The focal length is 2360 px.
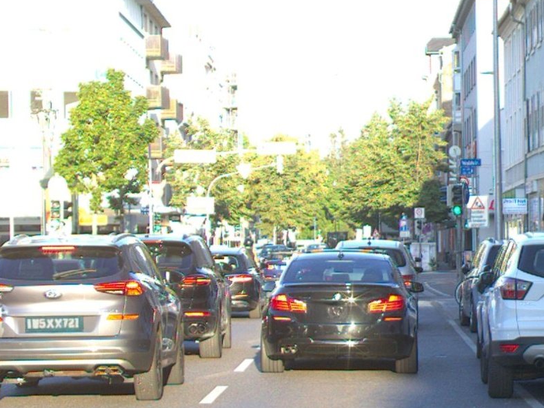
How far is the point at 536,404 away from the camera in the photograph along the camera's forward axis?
22.8 meters

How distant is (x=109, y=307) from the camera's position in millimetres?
22718

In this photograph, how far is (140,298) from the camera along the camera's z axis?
2285 centimetres

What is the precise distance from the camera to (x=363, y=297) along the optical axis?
27.3 metres

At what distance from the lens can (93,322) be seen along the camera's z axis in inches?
900

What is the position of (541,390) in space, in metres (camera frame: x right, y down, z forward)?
(2.86, 1.97, 24.99)

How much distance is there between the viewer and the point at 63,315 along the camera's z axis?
2274 centimetres

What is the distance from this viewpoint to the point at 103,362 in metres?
22.7

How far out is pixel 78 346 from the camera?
22.7 metres

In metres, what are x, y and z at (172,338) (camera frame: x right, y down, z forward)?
(-0.97, 1.30, 22.96)

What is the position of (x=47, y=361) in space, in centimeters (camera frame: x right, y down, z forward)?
(-215, 150, 2272)

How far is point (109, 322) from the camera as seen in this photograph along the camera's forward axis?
22.8 meters
